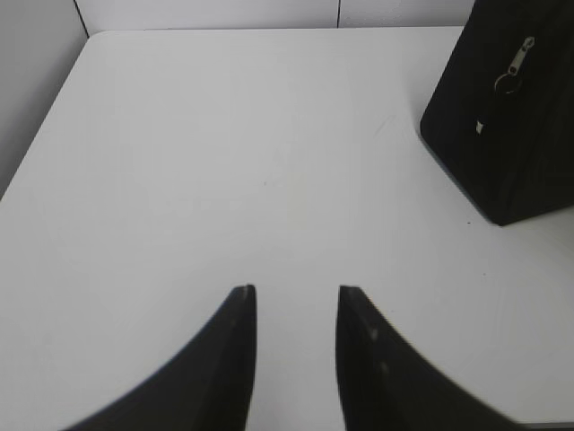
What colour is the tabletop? The tabletop is white.
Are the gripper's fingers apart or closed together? Apart, with a gap between them
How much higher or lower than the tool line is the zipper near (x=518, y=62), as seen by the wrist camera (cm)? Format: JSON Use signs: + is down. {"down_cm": -5}
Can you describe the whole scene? A pale, mostly bare surface fills the view, with the two dark fingers of a gripper reaching in from the bottom edge. At the top right is a black item, only partly in view, with a small metal ring and a pull tab on it.
